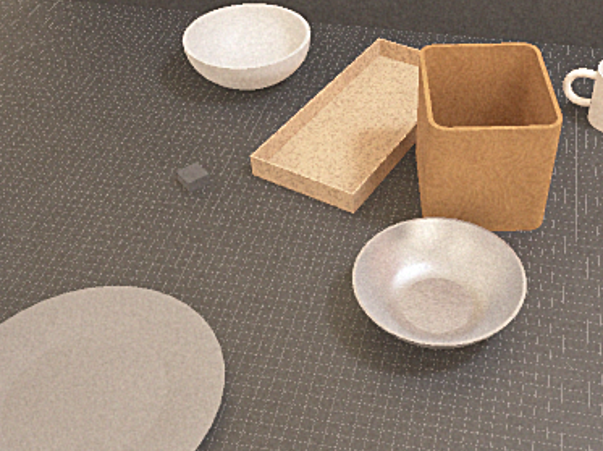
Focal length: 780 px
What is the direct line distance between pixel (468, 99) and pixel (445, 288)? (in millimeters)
257
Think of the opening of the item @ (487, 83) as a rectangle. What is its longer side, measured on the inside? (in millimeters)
153
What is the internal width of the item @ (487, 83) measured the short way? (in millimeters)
126
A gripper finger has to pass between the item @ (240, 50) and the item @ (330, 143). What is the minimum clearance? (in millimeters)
50
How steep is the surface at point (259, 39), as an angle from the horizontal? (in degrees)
42
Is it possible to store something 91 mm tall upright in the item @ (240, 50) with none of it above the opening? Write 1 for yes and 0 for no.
0
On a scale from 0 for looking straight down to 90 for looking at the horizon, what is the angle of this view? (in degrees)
47
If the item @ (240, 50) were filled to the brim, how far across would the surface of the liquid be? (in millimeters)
160
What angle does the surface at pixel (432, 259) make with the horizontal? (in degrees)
38
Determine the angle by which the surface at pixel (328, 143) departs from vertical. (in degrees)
90
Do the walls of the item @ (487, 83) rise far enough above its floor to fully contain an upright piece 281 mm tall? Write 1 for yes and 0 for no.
0
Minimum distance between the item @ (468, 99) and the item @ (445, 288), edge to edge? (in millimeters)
25
